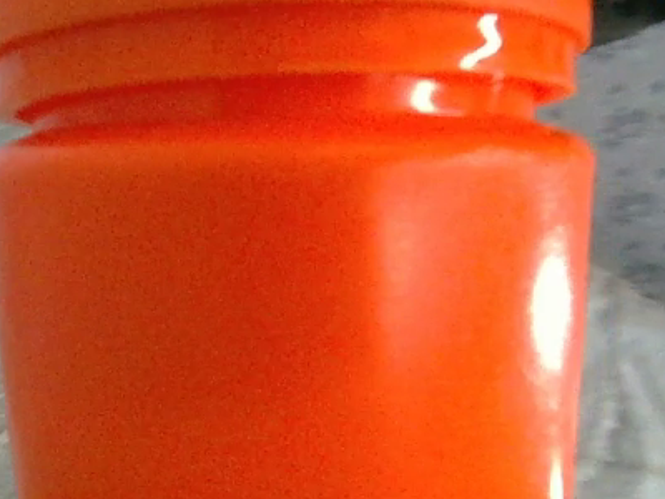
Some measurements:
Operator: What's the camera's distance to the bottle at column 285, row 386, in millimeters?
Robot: 46
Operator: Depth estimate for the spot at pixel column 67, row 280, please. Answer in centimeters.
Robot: 4.8
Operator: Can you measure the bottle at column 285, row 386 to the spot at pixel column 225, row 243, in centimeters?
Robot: 1.1
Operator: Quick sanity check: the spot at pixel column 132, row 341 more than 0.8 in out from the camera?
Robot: Yep
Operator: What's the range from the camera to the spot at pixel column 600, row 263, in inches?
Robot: 28.3
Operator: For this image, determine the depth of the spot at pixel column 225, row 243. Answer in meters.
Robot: 0.045
